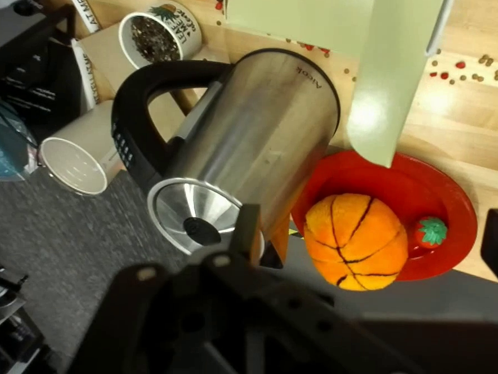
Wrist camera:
The orange pumpkin is roughly 13.7 cm across.
Going straight from the orange pumpkin at (356, 243) to the red plate at (442, 196) covers 12.7 cm.
